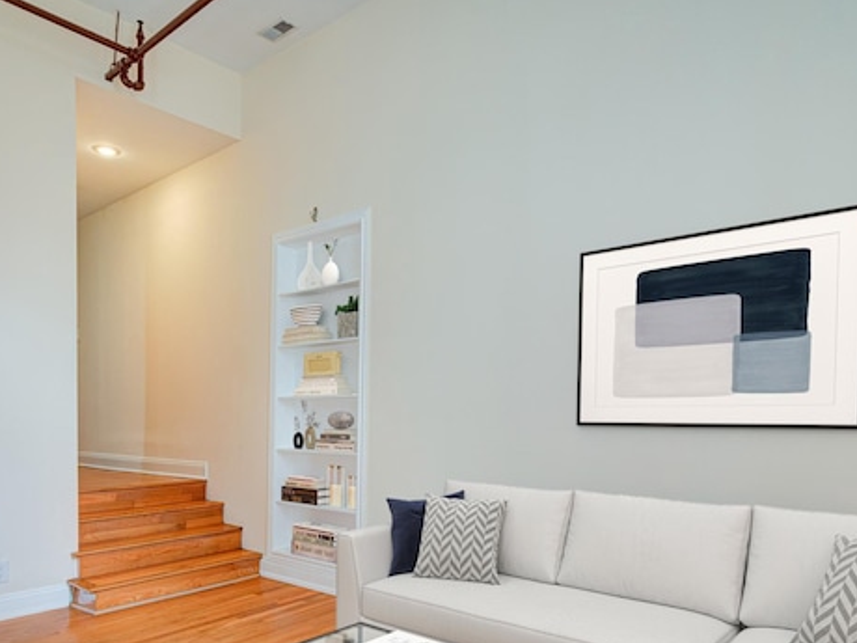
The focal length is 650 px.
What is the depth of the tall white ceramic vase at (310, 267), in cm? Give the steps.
Edge pixels: (309, 241), (314, 288)
Real span ≈ 33.0 cm
Span in the image = √((314 - 309)² + (288 - 241)²) = 47 px
Depth = focal length · real span / span in the image = 650 · 33.0 / 47 = 456.4 cm
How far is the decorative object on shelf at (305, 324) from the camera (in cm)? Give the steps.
Edge pixels: (281, 335), (330, 335)
Real span ≈ 33.3 cm
Span in the image = 330 - 281 = 49 px
Depth = focal length · real span / span in the image = 650 · 33.3 / 49 = 441.7 cm
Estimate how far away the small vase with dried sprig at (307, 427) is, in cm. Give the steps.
Edge pixels: (306, 400), (305, 449)
Real span ≈ 34.5 cm
Span in the image = √((306 - 305)² + (449 - 400)²) = 49 px
Depth = focal length · real span / span in the image = 650 · 34.5 / 49 = 457.7 cm
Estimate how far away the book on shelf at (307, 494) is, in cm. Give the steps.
Edge pixels: (281, 492), (329, 497)
Real span ≈ 33.1 cm
Span in the image = √((329 - 281)² + (497 - 492)²) = 48 px
Depth = focal length · real span / span in the image = 650 · 33.1 / 48 = 448.2 cm
